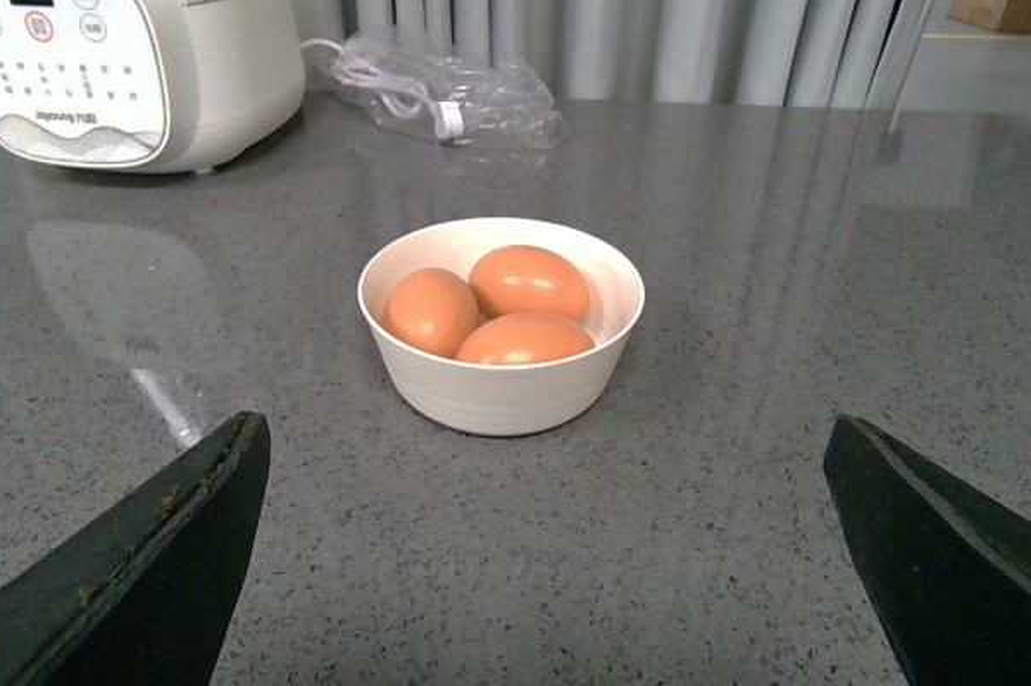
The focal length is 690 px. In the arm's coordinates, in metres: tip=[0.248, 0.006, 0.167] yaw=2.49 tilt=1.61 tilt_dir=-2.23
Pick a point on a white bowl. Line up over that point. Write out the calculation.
White bowl: at (523, 395)
Going straight down, the gripper lands: below the image
Gap right in the image ≈ 0.005 m
Gap up in the image ≈ 0.122 m
Image right, in the arm's axes = (cos(yaw), sin(yaw)) = (cos(2.49), sin(2.49)) = (-0.795, 0.606)
Image up, in the arm's axes = (-sin(yaw), cos(yaw)) = (-0.606, -0.795)
Move = gap right × image right + gap up × image up = 0.005 × (-0.795, 0.606) + 0.122 × (-0.606, -0.795) = (-0.078, -0.094) m
Target = tip + move = (0.248, 0.006) + (-0.078, -0.094) = (0.170, -0.088) m
Length of the move = √((-0.078)² + (-0.094)²) = 0.122 m
Lined up already (within 0.02 m)? 0.122 ≥ 0.02, so no
